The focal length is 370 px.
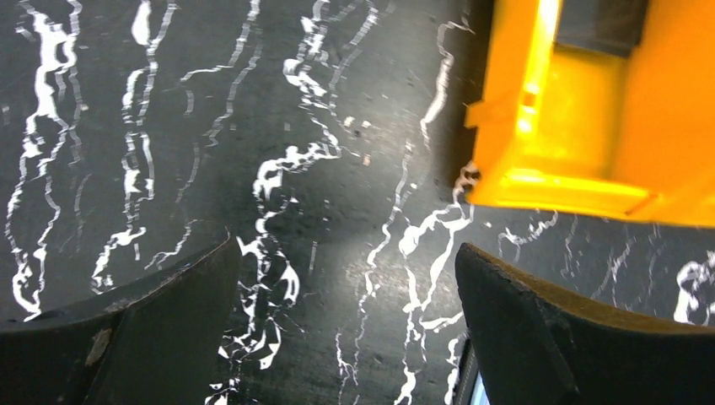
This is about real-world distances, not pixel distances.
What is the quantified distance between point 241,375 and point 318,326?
66mm

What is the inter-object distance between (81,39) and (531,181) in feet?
0.962

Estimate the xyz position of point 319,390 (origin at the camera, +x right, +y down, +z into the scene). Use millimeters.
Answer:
(-23, 134, 265)

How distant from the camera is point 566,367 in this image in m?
0.073

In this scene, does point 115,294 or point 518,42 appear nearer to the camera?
point 115,294

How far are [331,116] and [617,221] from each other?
0.221m

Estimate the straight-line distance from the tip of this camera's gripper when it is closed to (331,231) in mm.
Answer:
104

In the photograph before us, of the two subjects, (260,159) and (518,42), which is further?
(260,159)

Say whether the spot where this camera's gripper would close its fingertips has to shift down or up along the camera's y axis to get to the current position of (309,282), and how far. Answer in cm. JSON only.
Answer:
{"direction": "down", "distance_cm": 3.6}

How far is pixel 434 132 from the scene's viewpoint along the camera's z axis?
25.0cm

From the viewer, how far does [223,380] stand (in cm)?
26.0

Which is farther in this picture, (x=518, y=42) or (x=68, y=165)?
(x=68, y=165)

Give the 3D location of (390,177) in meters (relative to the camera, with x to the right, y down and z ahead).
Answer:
(0.027, -0.020, 0.252)

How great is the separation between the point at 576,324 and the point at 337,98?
0.205 m

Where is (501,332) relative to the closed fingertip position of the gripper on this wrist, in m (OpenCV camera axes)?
(0.046, 0.019, -0.045)

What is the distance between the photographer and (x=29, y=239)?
9.53 inches

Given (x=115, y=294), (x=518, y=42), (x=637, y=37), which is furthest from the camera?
(x=637, y=37)

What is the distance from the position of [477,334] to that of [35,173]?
284mm

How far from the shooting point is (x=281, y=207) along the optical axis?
249 millimetres

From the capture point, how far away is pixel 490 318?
0.369 ft

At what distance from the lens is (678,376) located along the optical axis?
51 mm

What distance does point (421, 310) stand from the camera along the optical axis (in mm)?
263

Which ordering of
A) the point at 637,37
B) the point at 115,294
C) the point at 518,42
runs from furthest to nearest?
the point at 637,37 > the point at 518,42 > the point at 115,294

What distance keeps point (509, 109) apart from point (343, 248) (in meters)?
0.136

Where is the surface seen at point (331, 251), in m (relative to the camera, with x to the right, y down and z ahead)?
(-0.013, 0.031, 0.255)

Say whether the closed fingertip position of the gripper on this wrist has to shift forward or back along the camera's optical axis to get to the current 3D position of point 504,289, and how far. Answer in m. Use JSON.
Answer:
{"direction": "back", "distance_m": 0.047}

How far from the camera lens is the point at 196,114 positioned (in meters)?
0.240
